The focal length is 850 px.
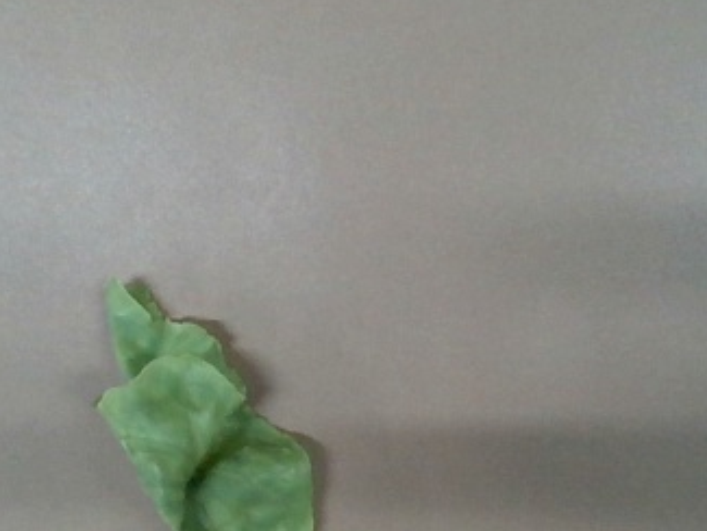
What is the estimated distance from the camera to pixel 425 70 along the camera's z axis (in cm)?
31.2

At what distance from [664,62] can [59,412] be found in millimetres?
260

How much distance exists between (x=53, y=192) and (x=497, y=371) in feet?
0.60

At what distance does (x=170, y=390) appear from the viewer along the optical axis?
0.977 ft

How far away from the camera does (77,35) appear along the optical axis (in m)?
0.32

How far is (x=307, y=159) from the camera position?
1.037 ft

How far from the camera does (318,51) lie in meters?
0.31

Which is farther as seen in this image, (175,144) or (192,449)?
(175,144)

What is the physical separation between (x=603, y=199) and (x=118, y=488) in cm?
21.6

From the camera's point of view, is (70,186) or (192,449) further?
(70,186)

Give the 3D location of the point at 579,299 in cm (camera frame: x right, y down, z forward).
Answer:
(8.2, 1.3, 31.4)

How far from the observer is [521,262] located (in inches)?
12.38

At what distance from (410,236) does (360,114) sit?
0.05 m

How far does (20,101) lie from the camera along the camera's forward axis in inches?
12.60

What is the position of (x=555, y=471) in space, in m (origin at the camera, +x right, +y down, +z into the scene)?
(0.075, 0.078, 0.318)

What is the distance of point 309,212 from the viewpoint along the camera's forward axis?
1.041ft

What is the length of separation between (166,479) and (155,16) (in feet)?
0.56

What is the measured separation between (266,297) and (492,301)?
84 mm

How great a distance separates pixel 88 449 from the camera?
0.33 metres

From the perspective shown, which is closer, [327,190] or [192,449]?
[192,449]

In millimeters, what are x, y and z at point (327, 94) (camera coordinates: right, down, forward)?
(-10, -62, 314)
